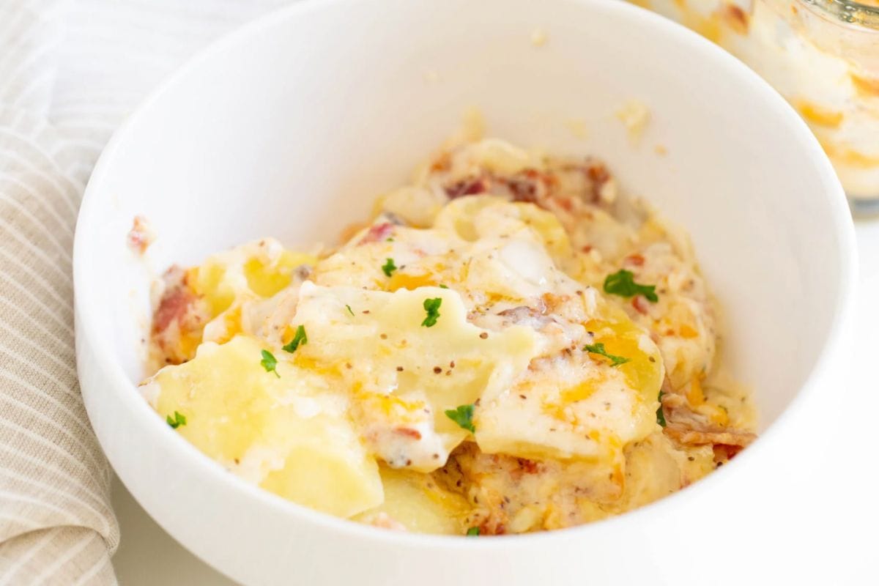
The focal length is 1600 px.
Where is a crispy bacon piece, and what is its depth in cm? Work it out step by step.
Location: (699, 426)
Edge pixels: (663, 409), (746, 445)
Size in the image = √((746 - 663)² + (445 - 409)²) = 90 px
Actual size ≈ 1.8 cm
Depth = focal length × actual size / size in the image = 1600 × 1.8 / 90 = 32.0 cm
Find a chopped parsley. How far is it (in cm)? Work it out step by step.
Location: (628, 286)
Edge pixels: (605, 278), (658, 298)
Size in the image = √((658 - 605)² + (298 - 278)²) = 57 px
Actual size ≈ 1.2 cm
Depth = focal length × actual size / size in the image = 1600 × 1.2 / 57 = 33.7 cm
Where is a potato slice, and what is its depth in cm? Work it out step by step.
Location: (271, 425)
Edge pixels: (165, 367), (381, 496)
Size in the image = √((381 - 165)² + (496 - 367)²) = 252 px
Actual size ≈ 4.5 cm
Depth = focal length × actual size / size in the image = 1600 × 4.5 / 252 = 28.6 cm
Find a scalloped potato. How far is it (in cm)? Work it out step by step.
Location: (457, 354)
Edge pixels: (145, 384), (716, 345)
Size in the image = √((716 - 145)² + (384 - 345)²) = 572 px
Actual size ≈ 10.8 cm
Depth = focal length × actual size / size in the image = 1600 × 10.8 / 572 = 30.2 cm
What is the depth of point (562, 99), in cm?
37.3
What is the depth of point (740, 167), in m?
0.338
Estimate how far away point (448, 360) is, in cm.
29.7
